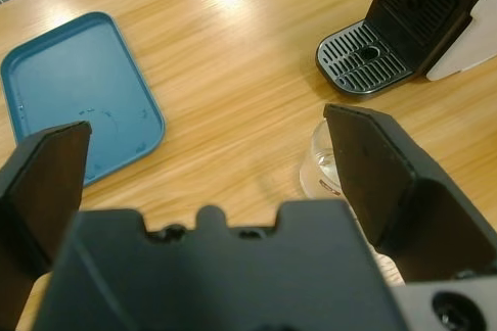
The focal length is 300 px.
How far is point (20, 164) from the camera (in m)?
0.079
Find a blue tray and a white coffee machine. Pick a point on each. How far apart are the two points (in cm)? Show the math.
Blue tray: at (75, 73), depth ~ 40.3 cm
White coffee machine: at (450, 6), depth ~ 24.4 cm
Offset across the image ~ 37.4 cm
Depth offset = 40.3 - 24.4 = 15.9 cm
Distance = sqrt(offset across the image**2 + depth offset**2) = sqrt(37.4**2 + 15.9**2) = 40.6 cm
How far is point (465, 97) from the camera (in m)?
0.322
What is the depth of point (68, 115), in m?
0.380
